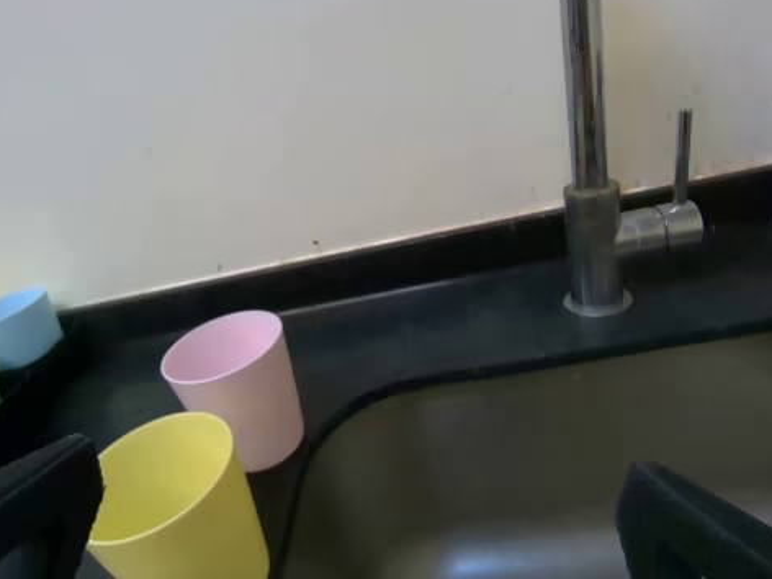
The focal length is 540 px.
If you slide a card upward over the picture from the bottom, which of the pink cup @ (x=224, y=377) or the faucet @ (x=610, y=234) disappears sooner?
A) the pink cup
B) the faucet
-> A
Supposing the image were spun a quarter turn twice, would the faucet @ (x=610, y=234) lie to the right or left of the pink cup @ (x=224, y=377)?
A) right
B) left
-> B
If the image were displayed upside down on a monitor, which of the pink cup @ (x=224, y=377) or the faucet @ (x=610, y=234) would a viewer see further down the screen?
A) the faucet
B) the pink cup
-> A
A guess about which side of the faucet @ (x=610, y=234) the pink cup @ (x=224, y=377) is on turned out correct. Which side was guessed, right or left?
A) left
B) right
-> A
